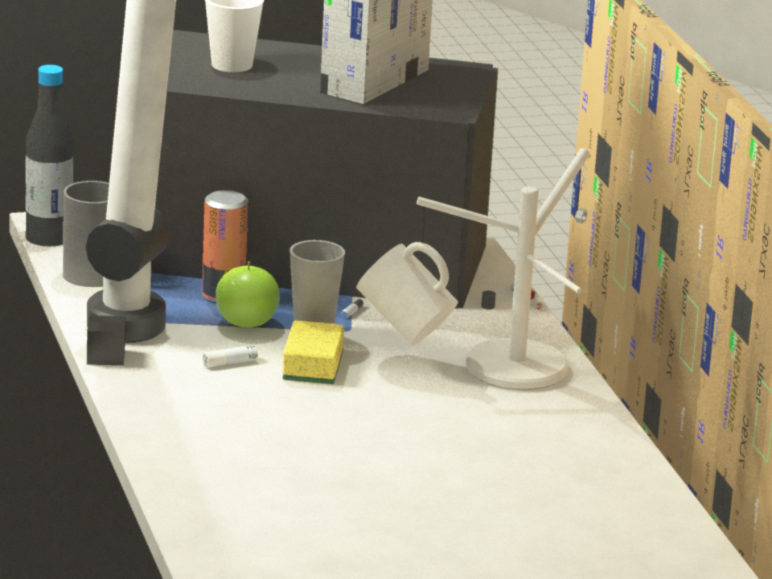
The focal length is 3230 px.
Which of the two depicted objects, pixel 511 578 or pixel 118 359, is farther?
pixel 118 359

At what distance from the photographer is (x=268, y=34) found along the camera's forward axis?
4608mm

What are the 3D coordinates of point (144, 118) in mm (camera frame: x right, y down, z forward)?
(-283, -200, 3787)

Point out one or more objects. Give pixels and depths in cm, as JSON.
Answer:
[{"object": "bottle", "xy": [47, 162], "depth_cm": 409.8}, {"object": "cap", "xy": [488, 299], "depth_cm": 403.0}]

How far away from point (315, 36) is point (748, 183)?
3.182ft

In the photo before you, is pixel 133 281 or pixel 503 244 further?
pixel 503 244

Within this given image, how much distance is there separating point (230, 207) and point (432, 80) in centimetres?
31.8

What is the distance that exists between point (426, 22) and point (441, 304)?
432mm

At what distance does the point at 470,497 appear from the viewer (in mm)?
3572

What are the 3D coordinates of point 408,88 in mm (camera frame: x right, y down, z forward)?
(28, -252, 4037)

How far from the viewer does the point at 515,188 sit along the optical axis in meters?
6.750

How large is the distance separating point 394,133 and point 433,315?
0.268 meters

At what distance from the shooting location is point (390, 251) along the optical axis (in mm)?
3831

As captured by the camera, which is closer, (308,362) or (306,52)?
(308,362)

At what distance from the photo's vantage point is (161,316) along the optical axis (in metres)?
3.903

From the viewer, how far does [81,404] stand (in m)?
4.767

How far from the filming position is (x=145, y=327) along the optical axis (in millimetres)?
3887

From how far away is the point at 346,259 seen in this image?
13.226 feet
